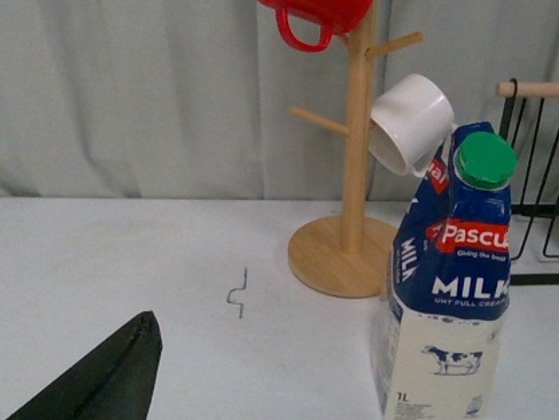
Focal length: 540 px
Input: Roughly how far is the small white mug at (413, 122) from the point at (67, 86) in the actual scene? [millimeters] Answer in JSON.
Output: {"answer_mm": 346}
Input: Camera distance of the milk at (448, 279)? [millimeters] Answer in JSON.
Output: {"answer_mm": 299}
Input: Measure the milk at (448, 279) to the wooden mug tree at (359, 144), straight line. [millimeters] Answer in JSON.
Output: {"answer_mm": 192}
